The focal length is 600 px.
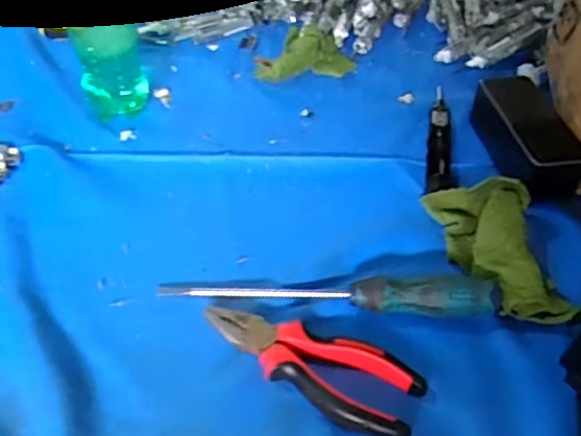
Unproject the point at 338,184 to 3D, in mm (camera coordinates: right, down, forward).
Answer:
(43, -31, 537)

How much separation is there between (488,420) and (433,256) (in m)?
0.139

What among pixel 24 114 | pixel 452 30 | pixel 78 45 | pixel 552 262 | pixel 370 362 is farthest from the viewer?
pixel 452 30

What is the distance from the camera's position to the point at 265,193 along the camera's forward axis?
0.526 meters

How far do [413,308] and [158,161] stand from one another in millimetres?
274

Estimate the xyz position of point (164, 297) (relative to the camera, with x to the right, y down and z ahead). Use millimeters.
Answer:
(-95, 60, 450)

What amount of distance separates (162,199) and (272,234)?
0.348 ft

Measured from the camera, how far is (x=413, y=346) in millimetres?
421

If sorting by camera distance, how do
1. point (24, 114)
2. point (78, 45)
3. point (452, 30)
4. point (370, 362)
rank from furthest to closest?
point (452, 30) > point (24, 114) > point (78, 45) > point (370, 362)

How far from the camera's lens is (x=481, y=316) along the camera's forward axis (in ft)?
1.419

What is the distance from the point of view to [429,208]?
512 mm

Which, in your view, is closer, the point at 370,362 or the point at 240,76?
the point at 370,362

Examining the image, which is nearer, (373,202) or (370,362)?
(370,362)

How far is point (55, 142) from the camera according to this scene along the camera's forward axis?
0.567 m

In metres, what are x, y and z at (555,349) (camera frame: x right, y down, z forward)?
(0.189, 0.094, 0.425)

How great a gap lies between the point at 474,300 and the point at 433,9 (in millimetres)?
442

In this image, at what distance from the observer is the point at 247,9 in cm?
71.3

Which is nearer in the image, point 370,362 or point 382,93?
point 370,362

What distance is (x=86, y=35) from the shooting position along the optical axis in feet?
1.782

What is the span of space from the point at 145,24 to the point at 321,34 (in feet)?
0.703

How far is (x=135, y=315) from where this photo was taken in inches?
17.28

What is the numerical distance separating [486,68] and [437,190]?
0.746 ft

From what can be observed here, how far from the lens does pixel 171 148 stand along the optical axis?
569 mm
